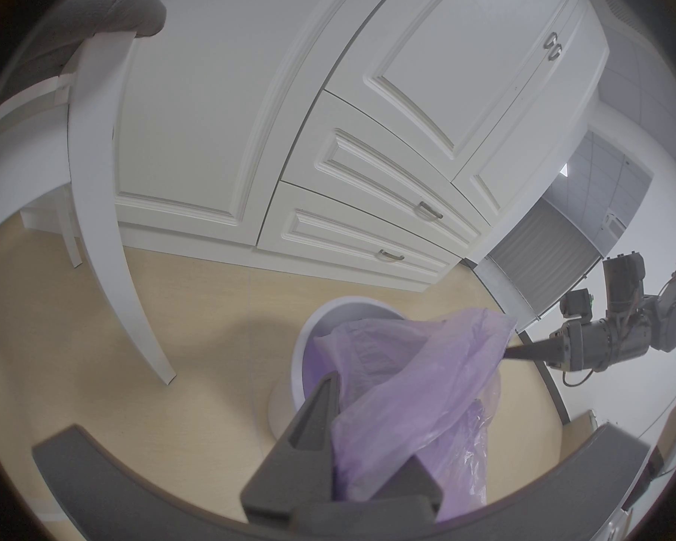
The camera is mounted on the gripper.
**What depth does the camera see the point at (x=224, y=133) at? Report lengths in metres.**
0.261 m

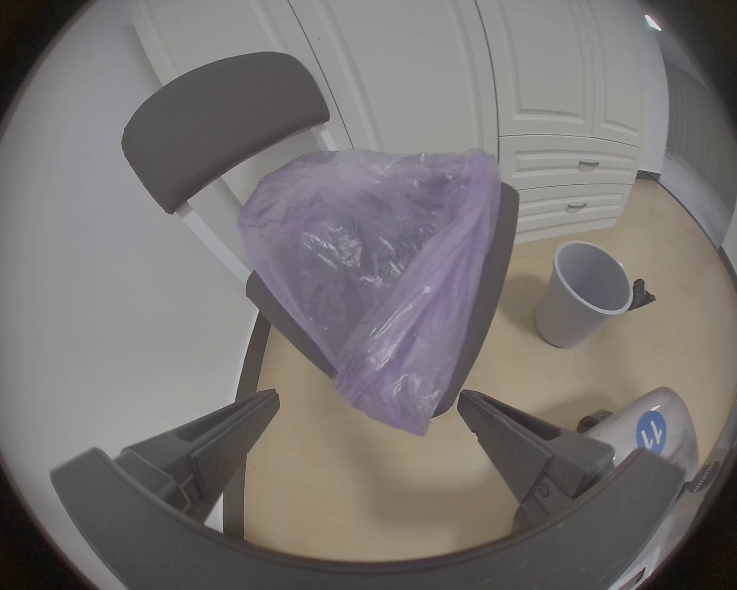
**What depth does the camera see the point at (x=366, y=367) at? Report lengths in metres.**
0.088 m

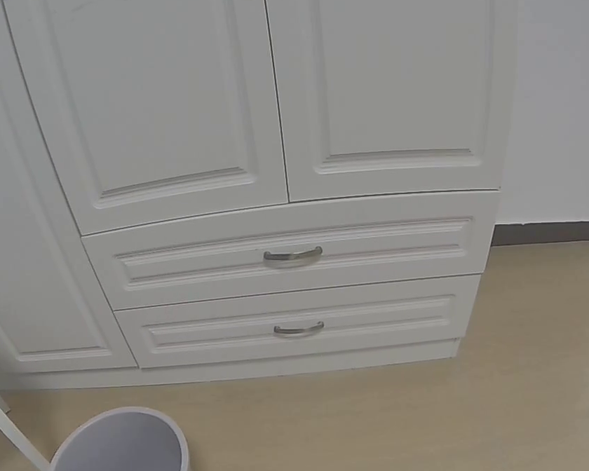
**What depth does the camera see the point at (x=119, y=33) at? Report lengths in metres.**
0.494 m

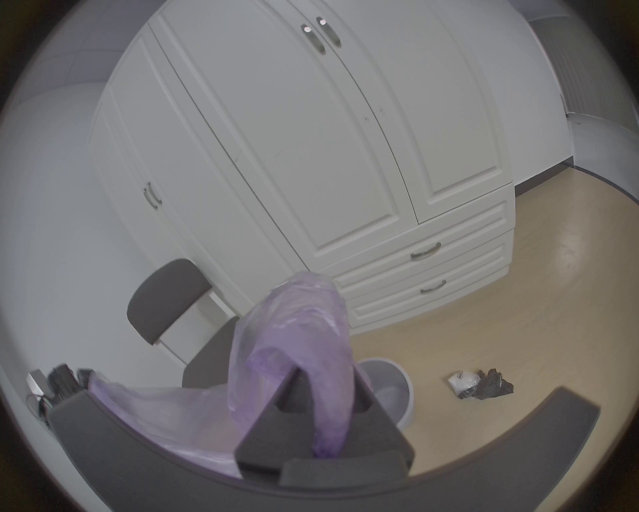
**What depth does the camera see the point at (x=455, y=163) at? Report lengths in metres.**
0.376 m

